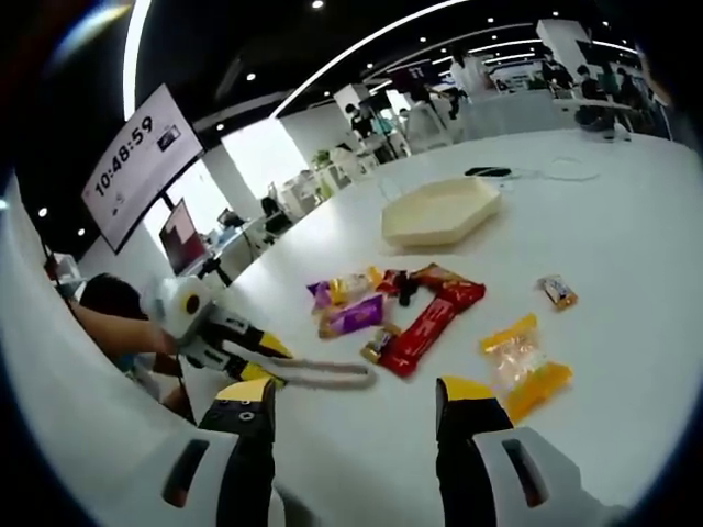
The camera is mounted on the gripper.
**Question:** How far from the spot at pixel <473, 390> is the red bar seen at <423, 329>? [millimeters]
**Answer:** 114 mm

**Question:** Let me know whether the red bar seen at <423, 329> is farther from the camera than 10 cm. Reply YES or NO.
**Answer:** YES

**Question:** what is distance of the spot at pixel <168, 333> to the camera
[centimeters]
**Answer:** 20.0 cm

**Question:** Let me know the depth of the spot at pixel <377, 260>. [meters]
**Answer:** 0.360 m

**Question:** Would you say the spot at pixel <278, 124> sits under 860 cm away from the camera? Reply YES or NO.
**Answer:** YES

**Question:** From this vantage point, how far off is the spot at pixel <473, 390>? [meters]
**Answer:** 0.084 m

